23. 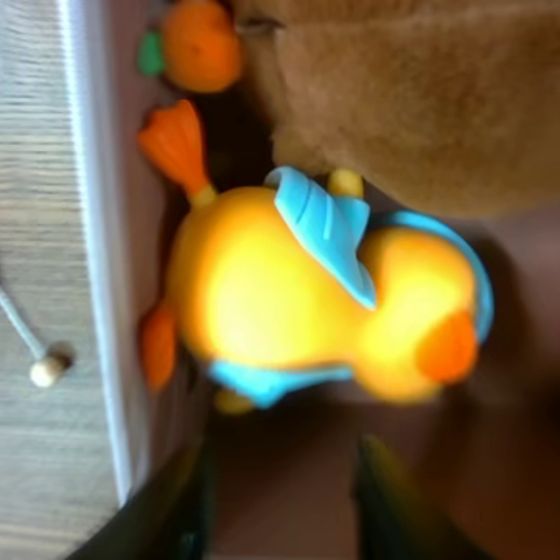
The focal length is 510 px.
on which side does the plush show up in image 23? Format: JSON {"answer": "right"}
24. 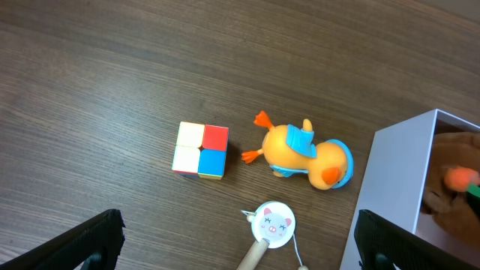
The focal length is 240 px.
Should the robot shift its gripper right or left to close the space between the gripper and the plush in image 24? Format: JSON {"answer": "right"}
